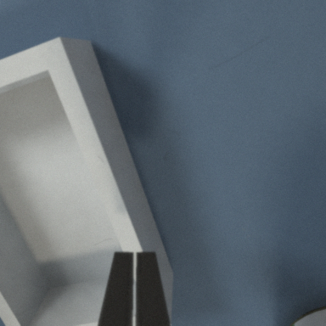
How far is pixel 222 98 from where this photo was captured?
104 millimetres

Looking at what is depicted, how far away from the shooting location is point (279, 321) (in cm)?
13.9

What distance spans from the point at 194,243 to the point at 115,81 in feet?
0.24

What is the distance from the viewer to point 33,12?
98mm

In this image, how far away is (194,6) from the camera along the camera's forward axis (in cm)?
9.4

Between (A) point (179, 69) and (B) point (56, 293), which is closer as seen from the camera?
(A) point (179, 69)

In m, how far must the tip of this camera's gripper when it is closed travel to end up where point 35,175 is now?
0.06

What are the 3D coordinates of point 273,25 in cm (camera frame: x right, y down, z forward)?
(3.5, -4.4, 9.5)

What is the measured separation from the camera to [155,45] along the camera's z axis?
99 mm

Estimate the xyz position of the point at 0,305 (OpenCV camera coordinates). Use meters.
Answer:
(-0.064, 0.056, 0.111)

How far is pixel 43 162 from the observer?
0.375 ft

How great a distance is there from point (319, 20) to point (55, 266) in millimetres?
141

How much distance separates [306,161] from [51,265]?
0.387 feet

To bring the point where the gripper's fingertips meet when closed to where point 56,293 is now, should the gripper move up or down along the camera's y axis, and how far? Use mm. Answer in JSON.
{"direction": "down", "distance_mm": 33}

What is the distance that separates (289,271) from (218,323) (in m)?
0.04

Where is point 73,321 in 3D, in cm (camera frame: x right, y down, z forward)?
(-3.6, 6.3, 11.4)

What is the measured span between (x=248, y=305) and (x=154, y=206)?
0.218ft

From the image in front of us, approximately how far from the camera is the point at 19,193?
120mm

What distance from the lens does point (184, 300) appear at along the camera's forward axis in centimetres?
13.9

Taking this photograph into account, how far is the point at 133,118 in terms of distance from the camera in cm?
10.9

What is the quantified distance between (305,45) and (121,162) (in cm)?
7.1

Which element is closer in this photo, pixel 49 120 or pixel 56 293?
pixel 49 120

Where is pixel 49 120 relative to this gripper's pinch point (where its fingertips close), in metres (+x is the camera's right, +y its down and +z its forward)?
(-0.035, -0.044, 0.029)
